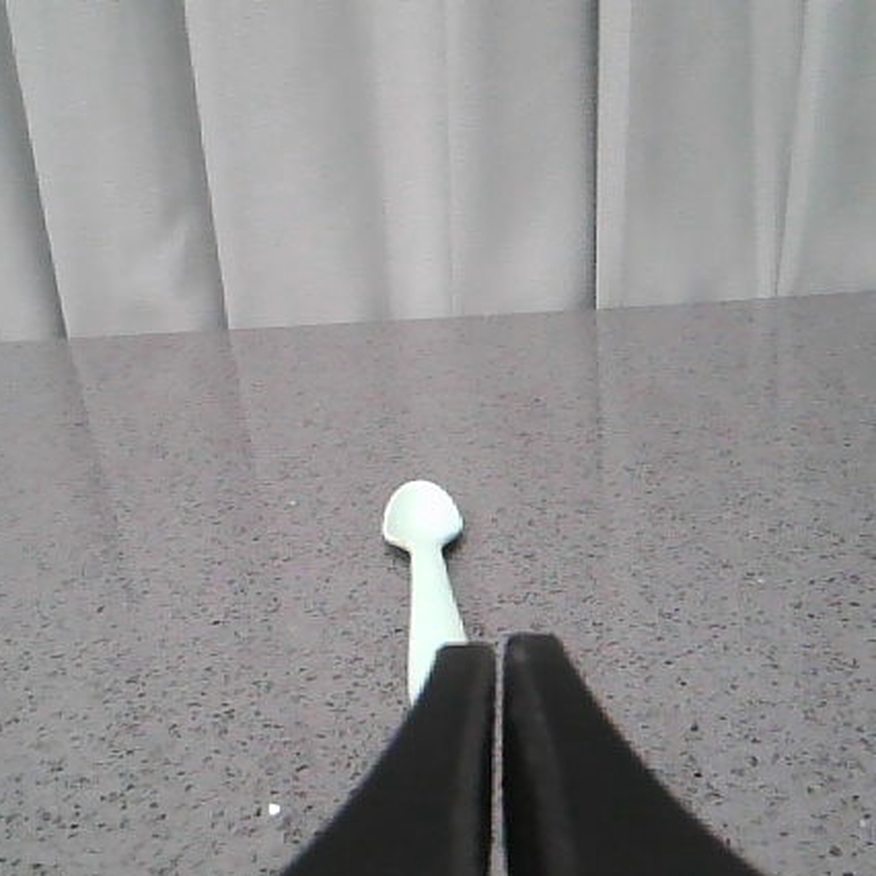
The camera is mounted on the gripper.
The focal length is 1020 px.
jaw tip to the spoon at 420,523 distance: 0.290 m
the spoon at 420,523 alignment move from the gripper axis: 0.024 m left; 0.105 m down
